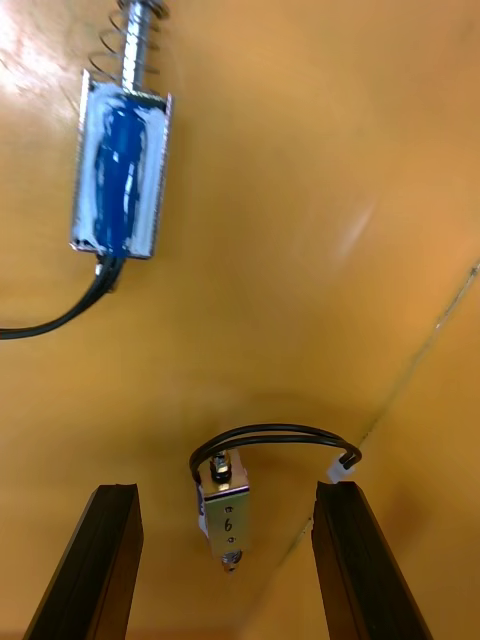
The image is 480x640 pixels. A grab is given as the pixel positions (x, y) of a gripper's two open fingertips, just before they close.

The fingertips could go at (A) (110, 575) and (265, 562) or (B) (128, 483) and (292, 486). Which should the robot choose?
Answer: B

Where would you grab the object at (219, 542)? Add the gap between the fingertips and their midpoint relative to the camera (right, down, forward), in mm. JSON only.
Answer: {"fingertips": [[156, 504], [273, 501]], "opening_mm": 40, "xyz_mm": [-4, 62, 126]}

